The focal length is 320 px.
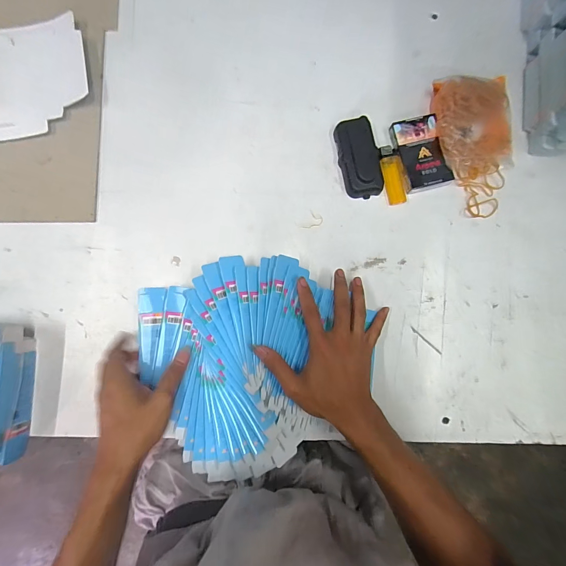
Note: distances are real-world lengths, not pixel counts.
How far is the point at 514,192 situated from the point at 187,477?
0.582m

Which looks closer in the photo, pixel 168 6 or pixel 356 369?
pixel 356 369

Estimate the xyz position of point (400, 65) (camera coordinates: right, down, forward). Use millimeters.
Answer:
(172, -318, 462)

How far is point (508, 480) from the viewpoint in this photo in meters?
1.052

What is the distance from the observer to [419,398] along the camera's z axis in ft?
1.357

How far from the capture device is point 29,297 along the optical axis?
42.5 cm

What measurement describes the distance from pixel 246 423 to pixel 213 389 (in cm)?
5.6

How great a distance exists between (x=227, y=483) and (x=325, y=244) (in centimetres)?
33.1

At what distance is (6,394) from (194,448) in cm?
22.6

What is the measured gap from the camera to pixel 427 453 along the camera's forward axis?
3.171 ft

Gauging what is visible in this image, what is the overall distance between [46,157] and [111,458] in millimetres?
401

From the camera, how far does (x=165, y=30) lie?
0.460m

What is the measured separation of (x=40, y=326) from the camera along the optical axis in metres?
0.423

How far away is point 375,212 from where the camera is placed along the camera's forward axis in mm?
436

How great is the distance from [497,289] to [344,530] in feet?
1.128

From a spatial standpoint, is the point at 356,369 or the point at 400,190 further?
the point at 400,190

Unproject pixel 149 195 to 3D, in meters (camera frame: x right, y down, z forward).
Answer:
(-0.186, -0.122, 0.442)

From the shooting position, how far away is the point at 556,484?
990 mm

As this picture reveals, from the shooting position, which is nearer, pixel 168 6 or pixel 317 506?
pixel 317 506

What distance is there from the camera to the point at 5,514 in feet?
3.248

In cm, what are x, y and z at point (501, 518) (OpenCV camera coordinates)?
(72.9, 78.6, 105.9)
